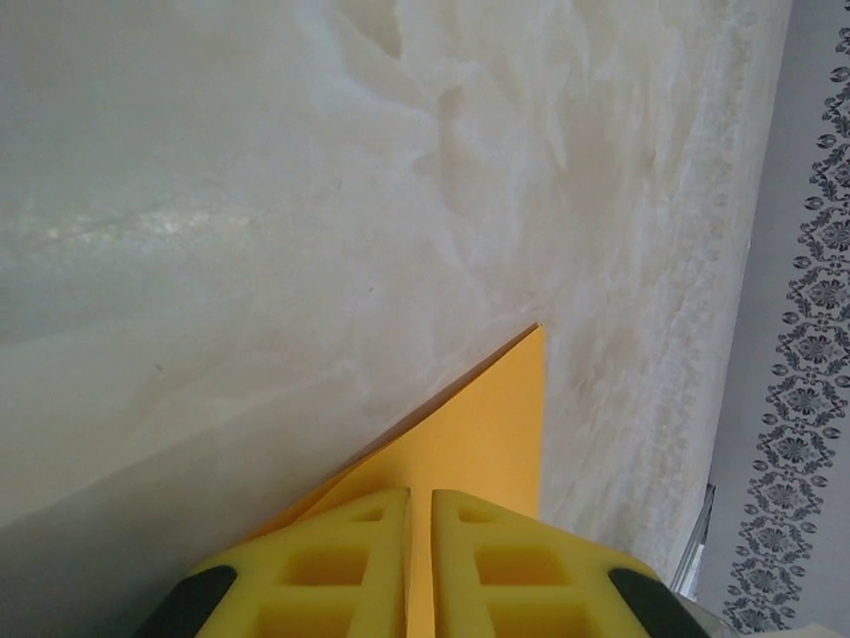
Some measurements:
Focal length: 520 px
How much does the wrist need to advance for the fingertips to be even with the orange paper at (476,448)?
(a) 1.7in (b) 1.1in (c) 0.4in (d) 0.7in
b

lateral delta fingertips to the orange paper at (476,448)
right 0.5in

